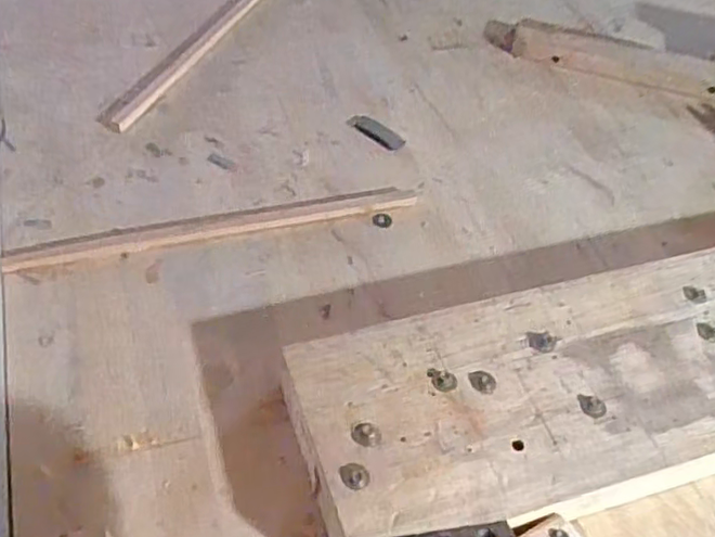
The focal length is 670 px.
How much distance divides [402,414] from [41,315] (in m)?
0.326

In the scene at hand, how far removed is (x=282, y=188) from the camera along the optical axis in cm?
70.6

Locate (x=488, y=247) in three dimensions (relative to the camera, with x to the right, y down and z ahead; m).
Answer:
(0.130, -0.020, 0.683)

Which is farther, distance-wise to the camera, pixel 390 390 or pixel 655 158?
pixel 655 158

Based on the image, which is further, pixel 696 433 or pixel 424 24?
pixel 424 24

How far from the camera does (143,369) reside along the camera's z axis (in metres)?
0.558

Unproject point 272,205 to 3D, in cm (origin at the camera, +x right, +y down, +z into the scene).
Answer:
(-8.7, -6.3, 68.8)

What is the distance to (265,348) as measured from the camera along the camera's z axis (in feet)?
1.908

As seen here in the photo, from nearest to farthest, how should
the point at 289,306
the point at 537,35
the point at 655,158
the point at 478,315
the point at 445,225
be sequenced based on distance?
the point at 478,315, the point at 289,306, the point at 445,225, the point at 655,158, the point at 537,35

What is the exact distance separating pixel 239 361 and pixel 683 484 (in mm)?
375

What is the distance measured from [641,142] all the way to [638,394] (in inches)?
15.44

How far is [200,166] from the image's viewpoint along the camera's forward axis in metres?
0.720

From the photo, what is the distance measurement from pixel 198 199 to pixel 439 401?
33.9 cm

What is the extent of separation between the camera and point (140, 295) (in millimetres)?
604

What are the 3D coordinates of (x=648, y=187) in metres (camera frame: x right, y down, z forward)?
(0.319, -0.088, 0.762)

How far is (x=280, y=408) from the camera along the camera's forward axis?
1.772 ft

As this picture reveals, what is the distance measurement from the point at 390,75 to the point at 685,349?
49.1 cm

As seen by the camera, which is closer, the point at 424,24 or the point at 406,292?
the point at 406,292

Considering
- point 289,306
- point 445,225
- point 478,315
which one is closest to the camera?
point 478,315

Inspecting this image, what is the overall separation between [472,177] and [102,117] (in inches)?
16.27

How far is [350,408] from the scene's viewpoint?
0.490 m

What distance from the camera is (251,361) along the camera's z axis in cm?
57.3

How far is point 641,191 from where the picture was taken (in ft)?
2.492
